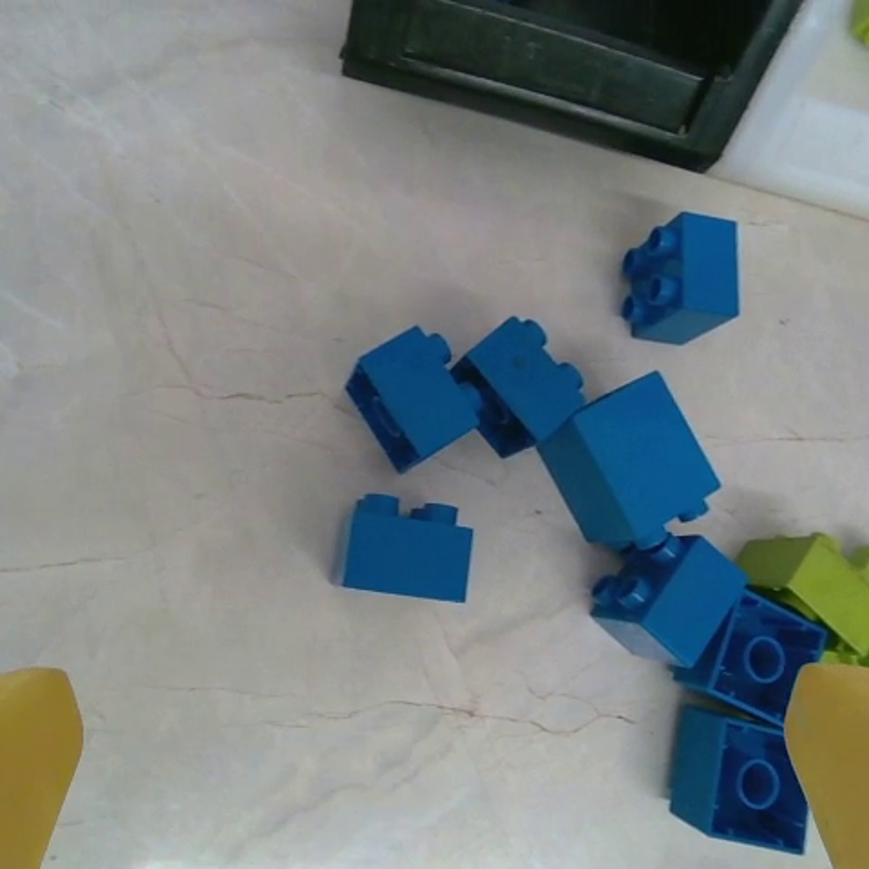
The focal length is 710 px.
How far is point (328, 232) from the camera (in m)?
0.221
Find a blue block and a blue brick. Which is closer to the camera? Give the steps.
Blue block: pixel (683, 272), depth ≈ 21.1 cm
Blue brick: pixel (413, 556), depth ≈ 17.8 cm
Comparison: 17.8 < 21.1
Closer: blue brick
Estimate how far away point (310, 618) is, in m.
0.199
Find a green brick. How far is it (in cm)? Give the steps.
Location: (804, 571)
Endpoints: (800, 610), (839, 548)
Size in the image = √((839 − 800)² + (610 − 548)²) = 73 px
Physical size ≈ 2.2 cm
Depth = focal length × physical size / size in the image = 710 × 2.2 / 73 = 21.4 cm
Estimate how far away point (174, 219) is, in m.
0.210
